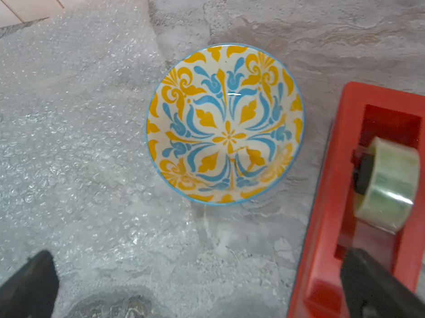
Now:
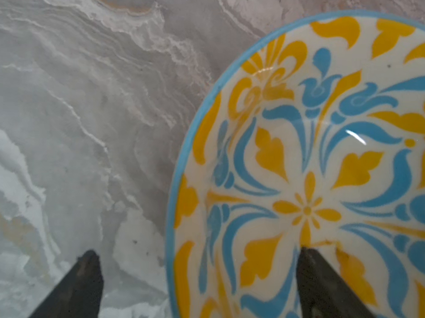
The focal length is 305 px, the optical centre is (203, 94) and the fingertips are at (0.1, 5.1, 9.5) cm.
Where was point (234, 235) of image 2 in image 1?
[194, 156]
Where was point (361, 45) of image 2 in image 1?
[209, 59]
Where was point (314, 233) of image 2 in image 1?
[234, 145]
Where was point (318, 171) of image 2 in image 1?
[231, 119]
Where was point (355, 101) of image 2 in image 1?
[232, 82]
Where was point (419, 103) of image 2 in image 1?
[247, 70]
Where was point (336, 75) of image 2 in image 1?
[213, 74]
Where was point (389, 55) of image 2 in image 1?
[222, 58]
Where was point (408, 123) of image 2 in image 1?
[252, 80]
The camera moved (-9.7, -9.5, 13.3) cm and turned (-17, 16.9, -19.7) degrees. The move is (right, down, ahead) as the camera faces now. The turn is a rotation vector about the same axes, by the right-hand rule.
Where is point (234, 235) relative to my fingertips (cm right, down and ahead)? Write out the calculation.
Match in image 1: (194, 156)
Lens distortion: small
Without the rotation = (194, 156) rotated by (17, -16.9, 19.7) degrees = (96, 44)
Disparity in y = 44 − 235 = -191 px
Pixels from centre = 44 − 94 = -50 px
Depth = (focal length × move down − pixels from centre × move ahead) ÷ disparity = (305 × (-9.5) − (-50) × 13.3) ÷ (-191) = (-2897.5 − (-665)) ÷ (-191) = -2232.5 ÷ (-191) = 11.7 cm
Right of the camera ≈ 1.2 cm
Down from the camera ≈ 5.1 cm
From the fingertips = (right, down, depth) − fingertips = (1.2, 5.1, 11.7) − (0.1, 5.1, 9.5) = (1.1, 0.0, 2.2) cm
Between the fingers? no
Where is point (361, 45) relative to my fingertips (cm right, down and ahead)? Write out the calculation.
Match in image 1: (209, 59)
Lens distortion: small
Without the rotation = (209, 59) rotated by (17, -16.9, 19.7) degrees = (145, -52)
Disparity in x = 145 − 361 = -216 px
Pixels from centre = 145 − 203 = -58 px
Depth = (focal length × move right − pixels from centre × move ahead) ÷ disparity = (305 × (-9.7) − (-58) × 13.3) ÷ (-216) = (-2958.5 − (-771.4)) ÷ (-216) = -2187.1 ÷ (-216) = 10.1 cm
Right of the camera = (x − centre x) × depth ÷ focal length = (361 − 203) × 10.1 ÷ 305 = 5.2 cm
Down from the camera = (y − centre y) × depth ÷ focal length = (45 − 94) × 10.1 ÷ 305 = -1.6 cm
From the fingertips = (right, down, depth) − fingertips = (5.2, -1.6, 10.1) − (0.1, 5.1, 9.5) = (5.1, -6.7, 0.6) cm
Between the fingers? no
